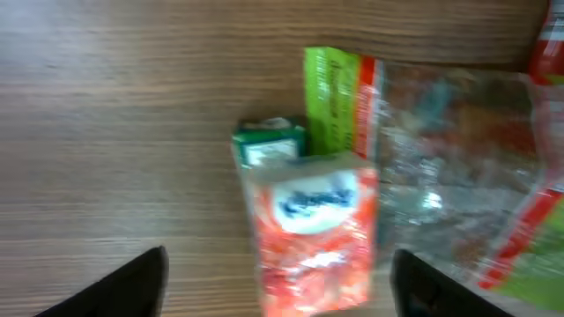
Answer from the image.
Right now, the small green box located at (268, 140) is 0.056 m from the gripper tips.
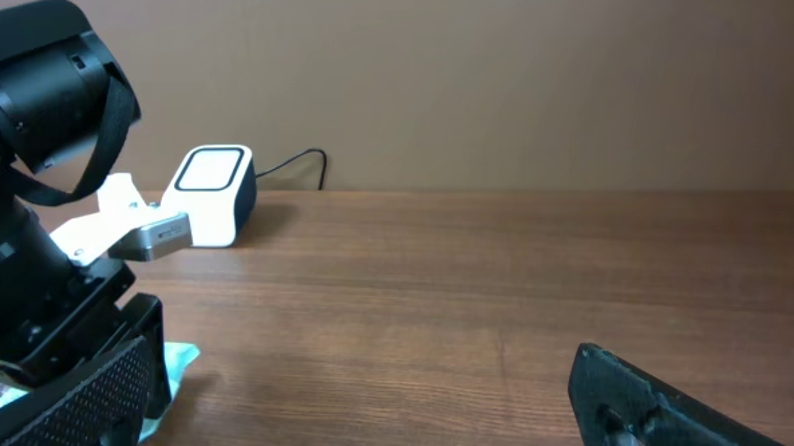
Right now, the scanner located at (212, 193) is 0.439 m from the gripper tips.
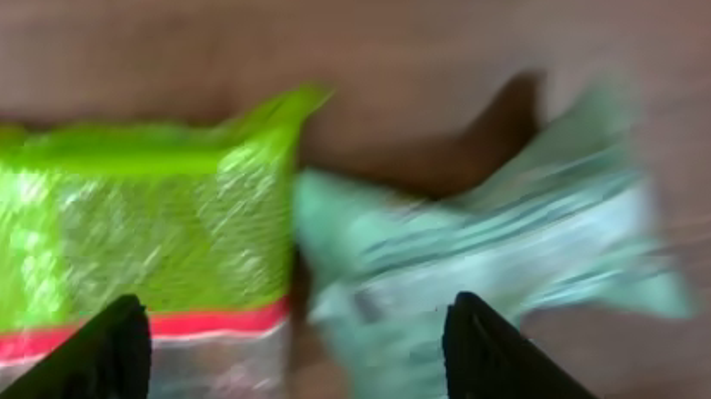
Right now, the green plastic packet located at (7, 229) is 0.080 m from the gripper tips.
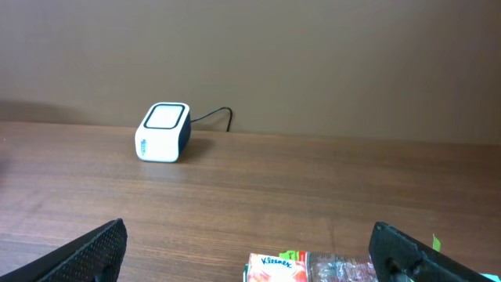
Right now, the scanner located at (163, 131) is 0.441 m from the gripper tips.
